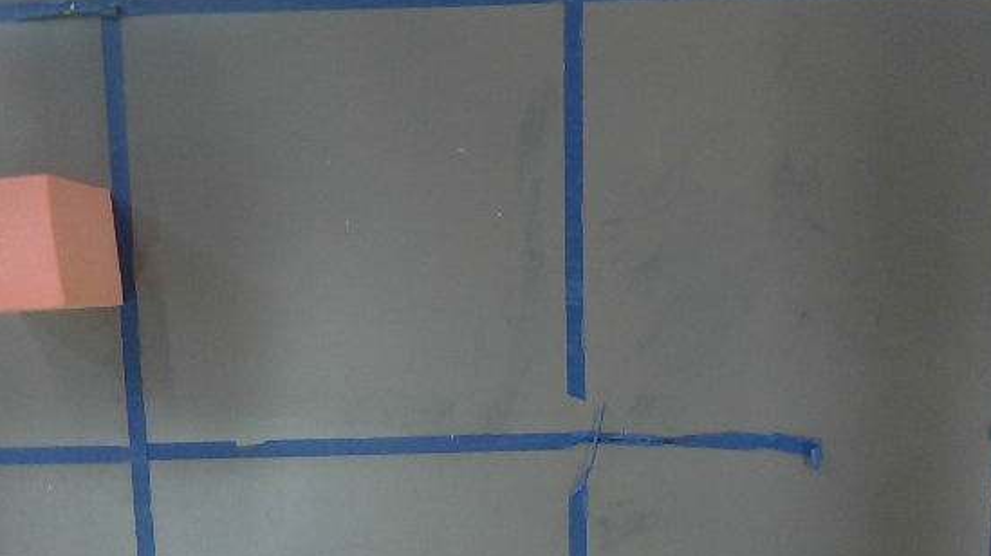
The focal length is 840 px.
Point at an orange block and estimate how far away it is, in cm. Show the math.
Location: (29, 239)
Edge pixels: (20, 178), (31, 309)
Apparent size = sqrt((31 - 20)^2 + (309 - 178)^2) = 131 px
Real size: about 6.1 cm
Depth = focal length * real size / apparent size = 840 * 6.1 / 131 = 39.1 cm
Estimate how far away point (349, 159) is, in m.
0.45
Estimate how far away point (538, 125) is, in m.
0.45
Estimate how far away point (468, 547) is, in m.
0.48
